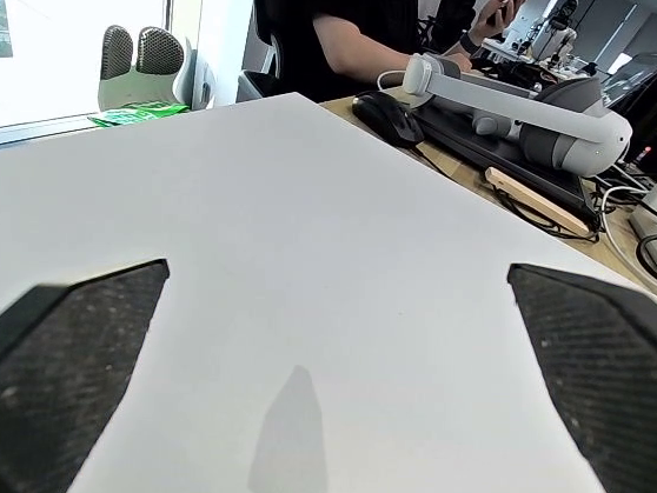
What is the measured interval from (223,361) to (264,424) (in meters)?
0.032

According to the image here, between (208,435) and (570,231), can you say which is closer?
(208,435)

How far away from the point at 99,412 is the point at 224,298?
11.0 cm

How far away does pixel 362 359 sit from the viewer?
174 millimetres

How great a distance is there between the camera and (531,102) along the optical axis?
43.8cm

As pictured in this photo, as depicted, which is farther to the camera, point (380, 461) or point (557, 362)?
point (380, 461)

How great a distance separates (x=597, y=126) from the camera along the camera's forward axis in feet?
1.372

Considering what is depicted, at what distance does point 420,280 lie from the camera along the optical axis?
0.240m

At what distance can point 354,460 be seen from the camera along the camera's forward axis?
0.446ft

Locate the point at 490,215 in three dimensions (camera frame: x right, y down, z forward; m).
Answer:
(0.165, -0.031, 0.360)

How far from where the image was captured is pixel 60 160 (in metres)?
0.218

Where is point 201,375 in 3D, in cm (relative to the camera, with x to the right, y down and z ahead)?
(-5.1, 5.2, 14.3)

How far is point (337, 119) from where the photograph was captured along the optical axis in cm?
43.4

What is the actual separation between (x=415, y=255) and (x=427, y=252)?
15mm

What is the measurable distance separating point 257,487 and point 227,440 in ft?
0.063

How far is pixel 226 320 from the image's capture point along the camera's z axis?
0.550 ft

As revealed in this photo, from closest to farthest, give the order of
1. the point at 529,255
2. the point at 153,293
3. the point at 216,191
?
the point at 153,293
the point at 216,191
the point at 529,255

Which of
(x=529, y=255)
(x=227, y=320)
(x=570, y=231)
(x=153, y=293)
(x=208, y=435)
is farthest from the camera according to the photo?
(x=570, y=231)

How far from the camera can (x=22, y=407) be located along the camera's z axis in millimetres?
52

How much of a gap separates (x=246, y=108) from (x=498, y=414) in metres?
0.343

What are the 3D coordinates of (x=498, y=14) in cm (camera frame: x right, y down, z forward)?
(43.1, -58.4, 91.5)

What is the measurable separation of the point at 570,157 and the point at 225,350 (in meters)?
0.470

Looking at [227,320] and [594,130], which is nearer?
[227,320]
